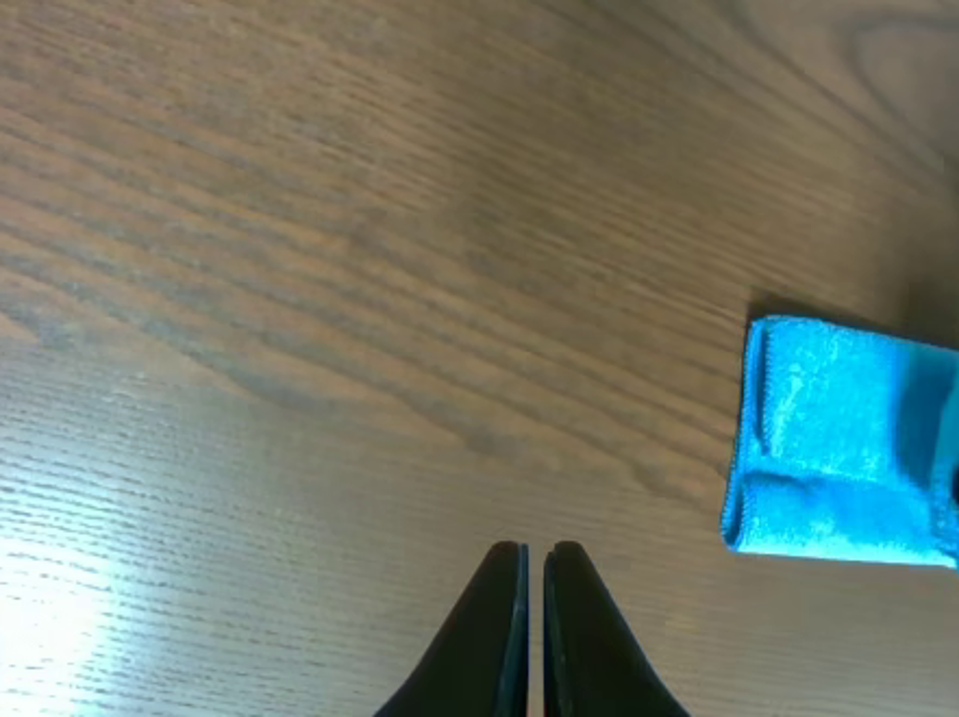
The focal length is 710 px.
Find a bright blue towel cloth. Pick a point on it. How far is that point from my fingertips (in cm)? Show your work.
Where the fingertips would meet: at (524, 578), depth ≈ 9.5 cm
Bright blue towel cloth: at (877, 411), depth ≈ 35.2 cm
Ahead = object depth - fingertip depth = 35.2 - 9.5 = 25.7 cm
Right of the fingertips ≈ 17.4 cm
Down from the fingertips ≈ 0.8 cm
Distance = √(ahead² + right² + down²) = √(25.7² + 17.4² + 0.8²) = 31.0 cm
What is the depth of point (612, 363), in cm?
31.7
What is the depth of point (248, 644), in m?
0.272
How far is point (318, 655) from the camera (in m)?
0.281
